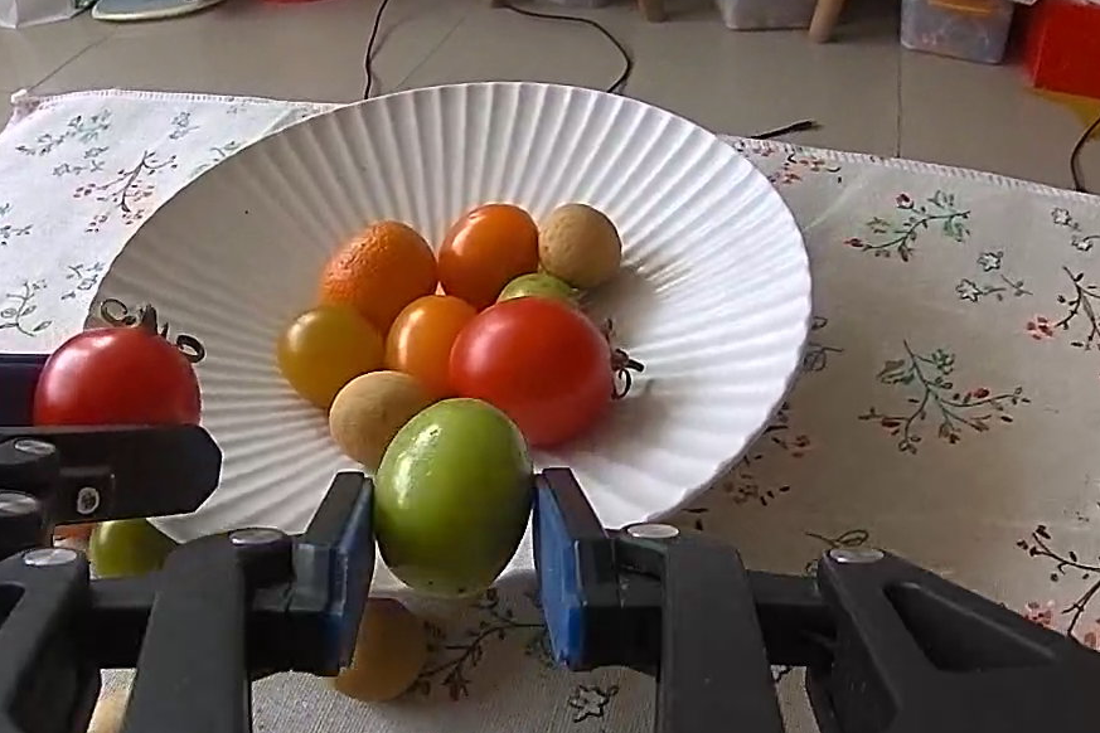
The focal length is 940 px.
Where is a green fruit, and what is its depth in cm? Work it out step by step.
Position in the image: (454, 499)
Edges: (453, 398), (453, 597)
Size in pixels = 597 − 398 = 199 px
Actual size ≈ 3.0 cm
Distance from the camera = focal length × actual size / size in pixels = 940 × 3.0 / 199 = 14.2 cm
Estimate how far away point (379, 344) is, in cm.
26.3
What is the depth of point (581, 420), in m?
0.23
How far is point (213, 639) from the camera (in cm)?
7.4
